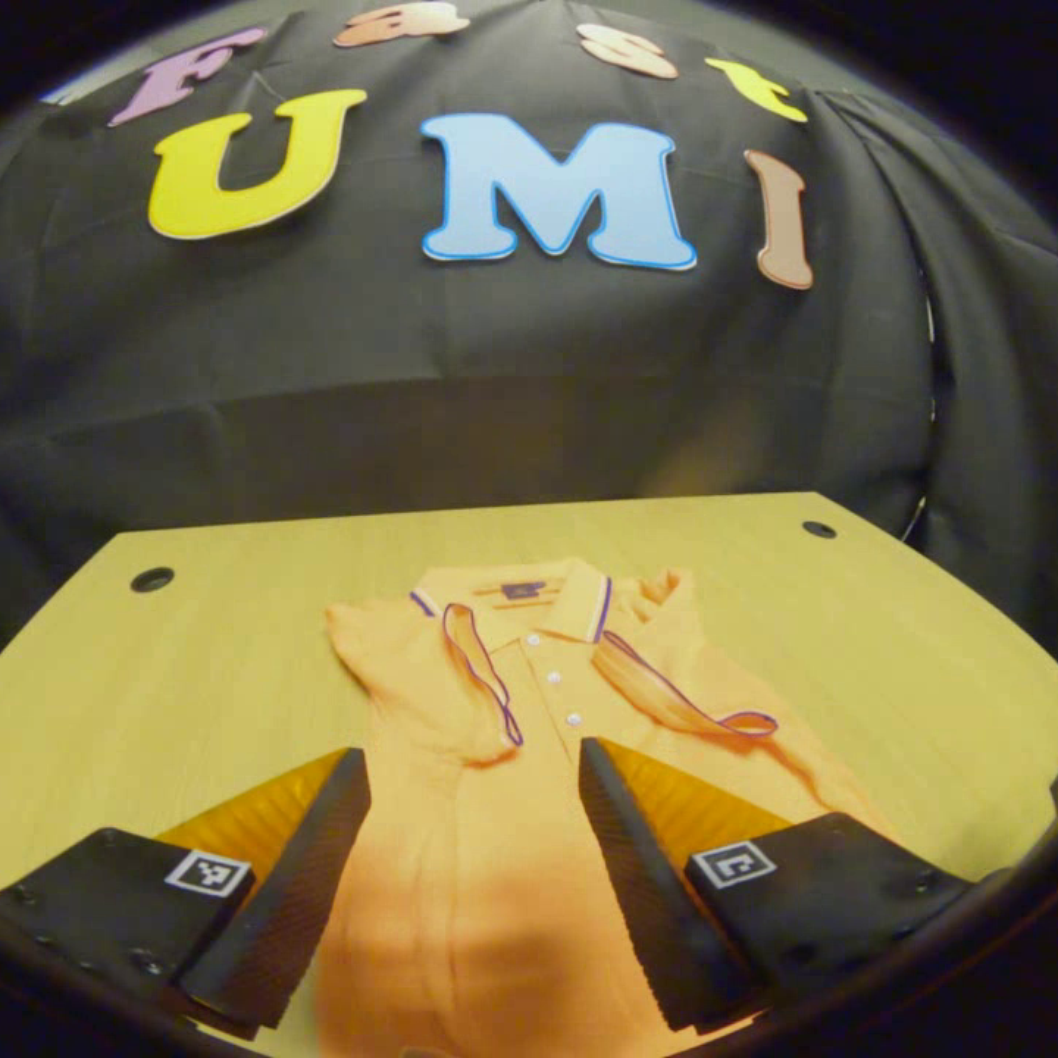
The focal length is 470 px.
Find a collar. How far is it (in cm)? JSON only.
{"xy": [485, 589], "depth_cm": 42.4}
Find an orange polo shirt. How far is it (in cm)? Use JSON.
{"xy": [537, 656], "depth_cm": 34.3}
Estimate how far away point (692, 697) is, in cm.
27.1
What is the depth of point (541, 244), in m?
0.48
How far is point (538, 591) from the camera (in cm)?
41.8
